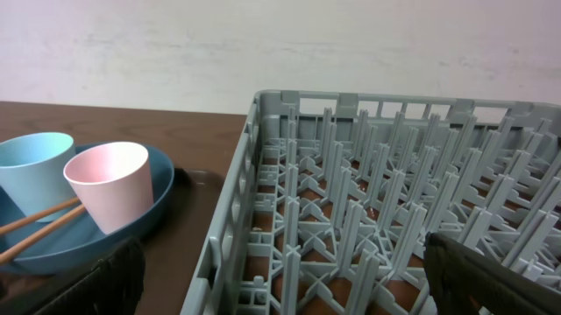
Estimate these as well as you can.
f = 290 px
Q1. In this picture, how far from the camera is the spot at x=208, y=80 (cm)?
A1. Around 58.1 cm.

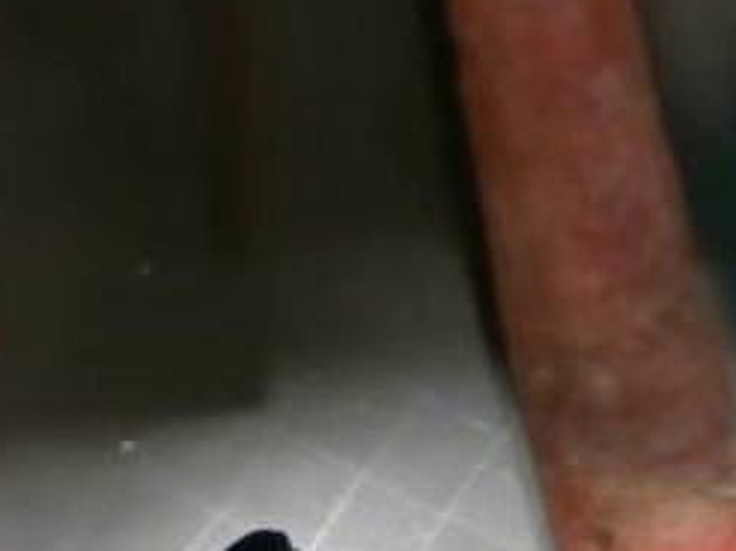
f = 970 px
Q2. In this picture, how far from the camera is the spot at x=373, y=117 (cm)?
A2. Around 11.4 cm.

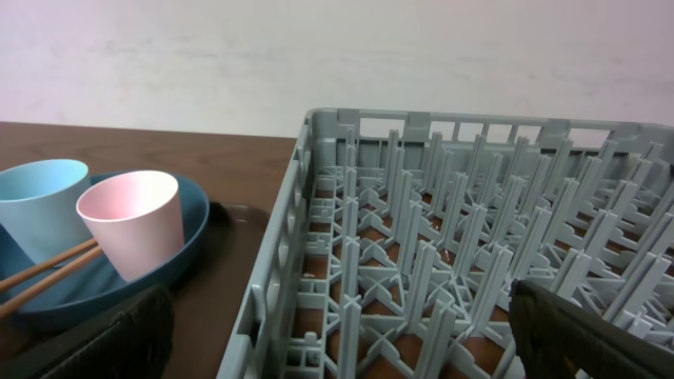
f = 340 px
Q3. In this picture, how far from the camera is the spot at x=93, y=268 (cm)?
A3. Around 32.0 cm.

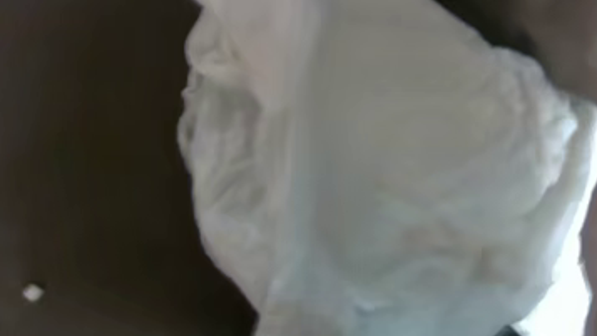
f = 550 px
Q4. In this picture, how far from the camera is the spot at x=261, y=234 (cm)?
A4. Around 7.4 cm.

